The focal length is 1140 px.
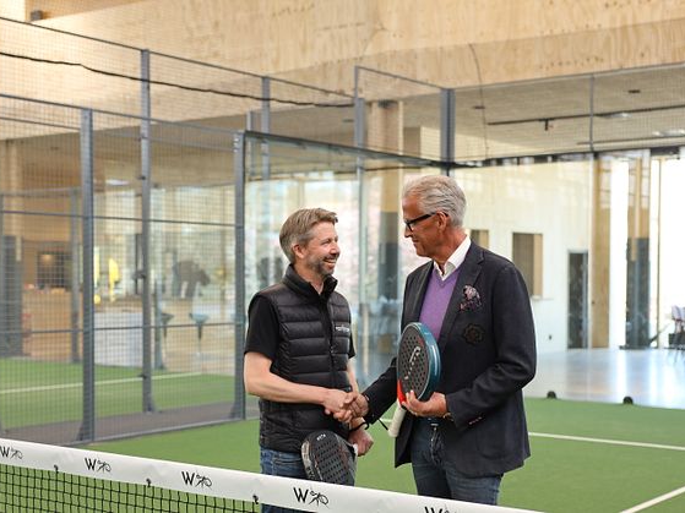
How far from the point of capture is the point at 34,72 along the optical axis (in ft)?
62.4

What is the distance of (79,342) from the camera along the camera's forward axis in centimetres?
2113

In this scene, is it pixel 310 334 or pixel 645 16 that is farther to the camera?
pixel 645 16

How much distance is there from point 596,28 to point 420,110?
9.22 feet

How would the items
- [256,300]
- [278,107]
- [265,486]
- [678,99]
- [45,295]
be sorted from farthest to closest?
[45,295]
[278,107]
[678,99]
[256,300]
[265,486]

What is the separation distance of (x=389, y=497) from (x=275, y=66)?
48.5ft

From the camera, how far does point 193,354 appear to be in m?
15.4

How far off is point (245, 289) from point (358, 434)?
887cm

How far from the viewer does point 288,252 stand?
14.3ft

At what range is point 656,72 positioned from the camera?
14.5m

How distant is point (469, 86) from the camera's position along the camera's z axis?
1591cm

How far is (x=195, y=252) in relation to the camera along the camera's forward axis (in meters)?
15.7

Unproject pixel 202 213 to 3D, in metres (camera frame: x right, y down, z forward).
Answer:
(-2.07, -0.63, 16.87)

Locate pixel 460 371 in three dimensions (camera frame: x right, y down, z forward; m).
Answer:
(0.38, 0.38, 3.70)

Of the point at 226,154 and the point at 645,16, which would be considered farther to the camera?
the point at 226,154

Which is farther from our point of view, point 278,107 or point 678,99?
point 278,107

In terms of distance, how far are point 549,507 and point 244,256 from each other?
595 centimetres

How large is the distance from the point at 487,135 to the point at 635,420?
4980 mm

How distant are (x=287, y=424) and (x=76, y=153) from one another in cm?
1940

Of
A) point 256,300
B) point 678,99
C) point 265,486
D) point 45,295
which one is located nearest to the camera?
point 265,486

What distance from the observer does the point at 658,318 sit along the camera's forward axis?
50.0 ft

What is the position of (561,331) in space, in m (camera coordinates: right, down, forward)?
(3.08, 1.05, 15.92)

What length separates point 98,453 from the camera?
13.4 ft
